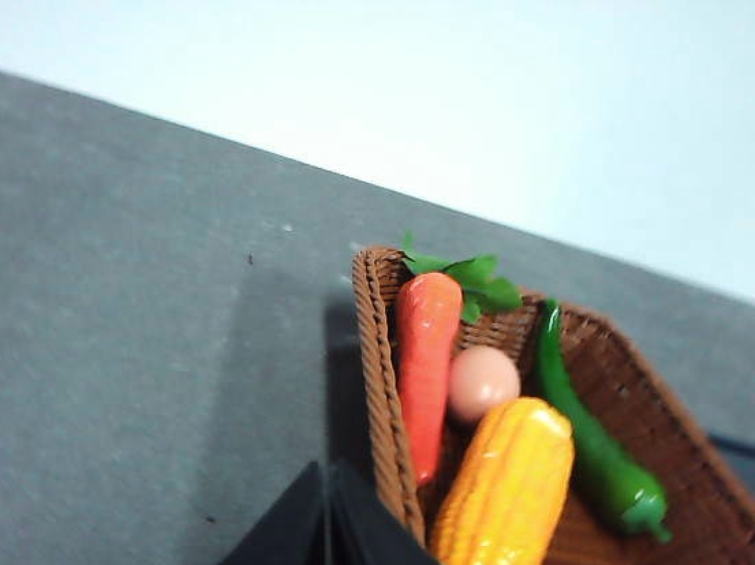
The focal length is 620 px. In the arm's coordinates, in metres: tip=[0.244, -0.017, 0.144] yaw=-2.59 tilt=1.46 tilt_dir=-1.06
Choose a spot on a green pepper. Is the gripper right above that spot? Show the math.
Green pepper: at (591, 442)
Spot straight below the gripper: below the image
Offset right in the image: about 0.179 m
Offset up in the image: about 0.181 m
Image right, in the arm's axes = (cos(yaw), sin(yaw)) = (cos(-2.59), sin(-2.59)) = (-0.852, -0.524)
Image up, in the arm's axes = (-sin(yaw), cos(yaw)) = (0.524, -0.852)
Move = offset right * image right + offset up * image up = 0.179 * (-0.852, -0.524) + 0.181 * (0.524, -0.852) = (-0.058, -0.248) m
New position = tip + move = (0.244, -0.017) + (-0.058, -0.248) = (0.186, -0.265) m
Length of the move = sqrt((-0.058)^2 + (-0.248)^2) = 0.255 m
Lined up (within 0.02 m)? 0.255 >= 0.02, so no
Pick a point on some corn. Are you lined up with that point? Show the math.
Corn: at (508, 504)
Spot straight below the gripper: below the image
Offset right in the image: about 0.097 m
Offset up in the image: about 0.093 m
Image right, in the arm's axes = (cos(yaw), sin(yaw)) = (cos(-2.59), sin(-2.59)) = (-0.852, -0.524)
Image up, in the arm's axes = (-sin(yaw), cos(yaw)) = (0.524, -0.852)
Move = offset right * image right + offset up * image up = 0.097 * (-0.852, -0.524) + 0.093 * (0.524, -0.852) = (-0.034, -0.130) m
New position = tip + move = (0.244, -0.017) + (-0.034, -0.130) = (0.210, -0.147) m
Length of the move = sqrt((-0.034)^2 + (-0.130)^2) = 0.134 m
Lined up (within 0.02 m)? 0.134 >= 0.02, so no
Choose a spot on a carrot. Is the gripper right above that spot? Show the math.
Carrot: at (426, 370)
Spot straight below the gripper: below the image
Offset right in the image: about 0.079 m
Offset up in the image: about 0.192 m
Image right, in the arm's axes = (cos(yaw), sin(yaw)) = (cos(-2.59), sin(-2.59)) = (-0.852, -0.524)
Image up, in the arm's axes = (-sin(yaw), cos(yaw)) = (0.524, -0.852)
Move = offset right * image right + offset up * image up = 0.079 * (-0.852, -0.524) + 0.192 * (0.524, -0.852) = (0.033, -0.205) m
New position = tip + move = (0.244, -0.017) + (0.033, -0.205) = (0.277, -0.222) m
Length of the move = sqrt(0.033^2 + (-0.205)^2) = 0.208 m
Lined up (within 0.02 m)? 0.208 >= 0.02, so no
